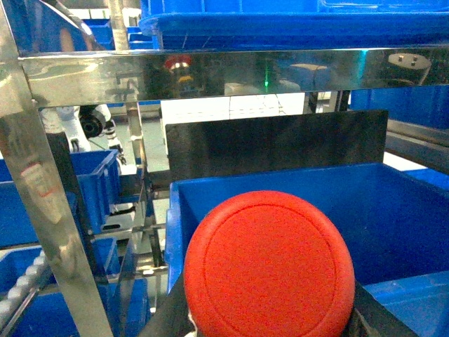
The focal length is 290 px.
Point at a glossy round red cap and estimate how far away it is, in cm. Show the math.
Pixel: (269, 272)
Opposite edges: (185, 263), (351, 263)
Size in pixels = 351 - 185 = 166 px
Real size ≈ 3.9 cm
Distance from the camera = focal length × real size / size in pixels = 290 × 3.9 / 166 = 6.8 cm
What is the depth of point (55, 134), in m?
0.234
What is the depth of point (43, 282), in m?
0.596
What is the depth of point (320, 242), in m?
0.066
